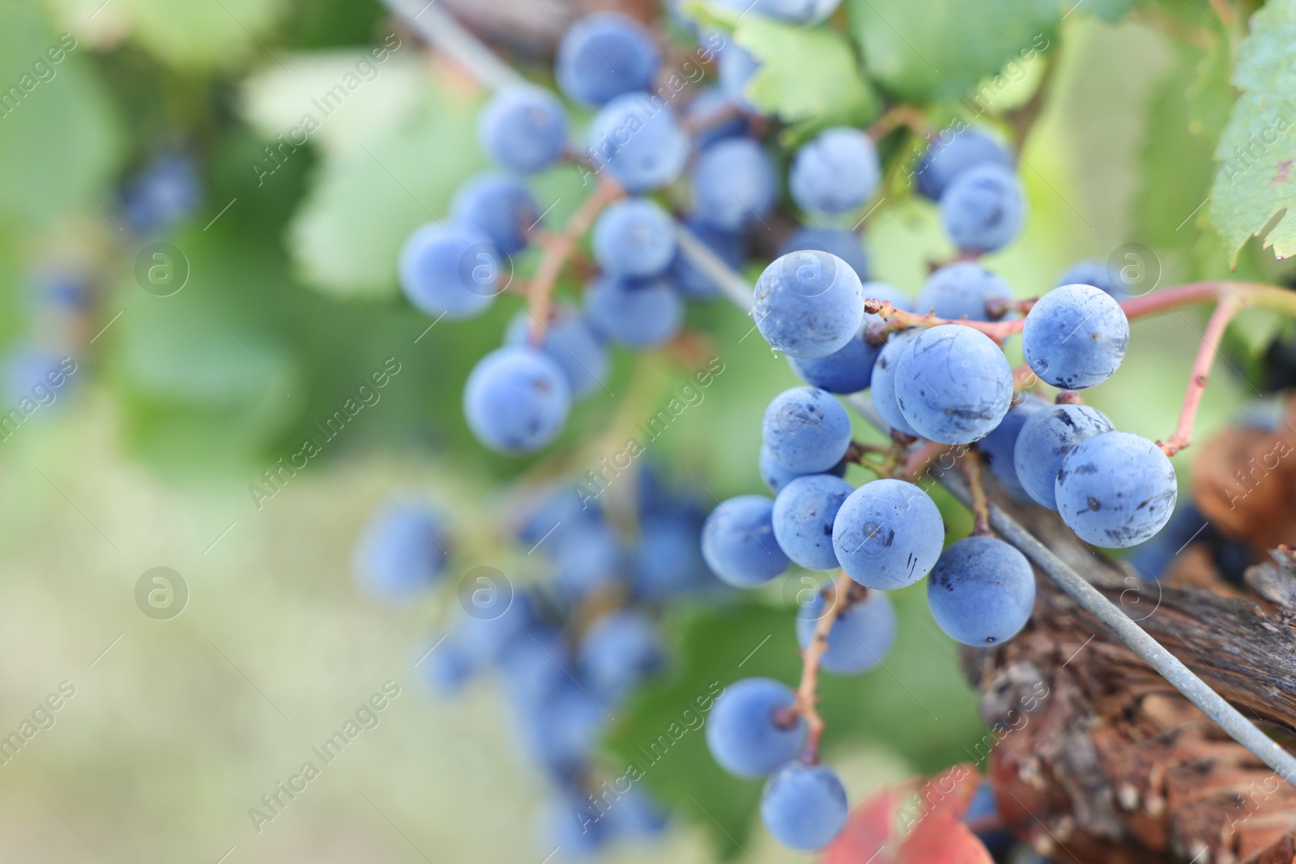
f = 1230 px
the grape stem at column 814, row 661 width across	0.2cm
the blue grape at column 1116, row 490 aperture needed	1.1cm
